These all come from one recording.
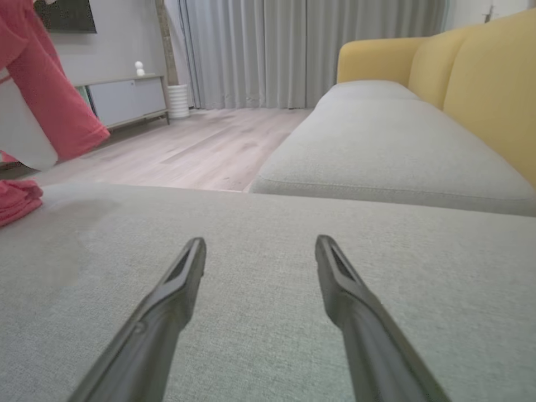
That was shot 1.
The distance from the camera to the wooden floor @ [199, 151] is 2.05m.
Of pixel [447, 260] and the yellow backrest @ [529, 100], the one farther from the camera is the yellow backrest @ [529, 100].
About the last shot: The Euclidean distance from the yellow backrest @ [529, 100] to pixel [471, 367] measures 0.74m.
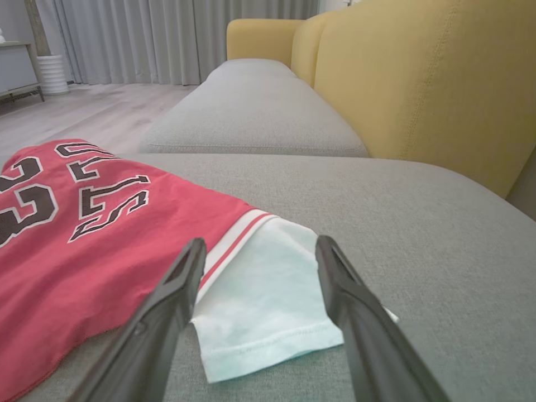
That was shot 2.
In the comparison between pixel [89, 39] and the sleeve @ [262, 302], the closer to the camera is the sleeve @ [262, 302].
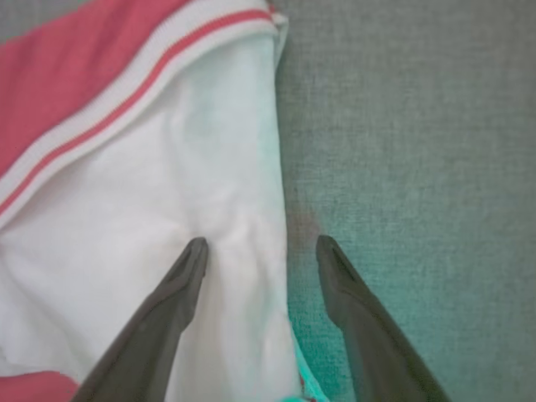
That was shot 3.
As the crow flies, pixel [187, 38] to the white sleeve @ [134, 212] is 0.06m.
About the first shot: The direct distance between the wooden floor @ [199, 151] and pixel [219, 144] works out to 0.19m.
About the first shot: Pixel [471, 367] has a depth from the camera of 0.16m.
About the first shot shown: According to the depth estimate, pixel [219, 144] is 2.18m from the camera.
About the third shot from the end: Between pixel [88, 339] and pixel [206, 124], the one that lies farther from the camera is pixel [206, 124].
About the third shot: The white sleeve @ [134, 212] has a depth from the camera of 0.10m.
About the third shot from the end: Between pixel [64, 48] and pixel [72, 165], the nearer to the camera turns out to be pixel [72, 165].
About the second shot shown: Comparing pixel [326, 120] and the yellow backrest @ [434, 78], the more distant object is pixel [326, 120].
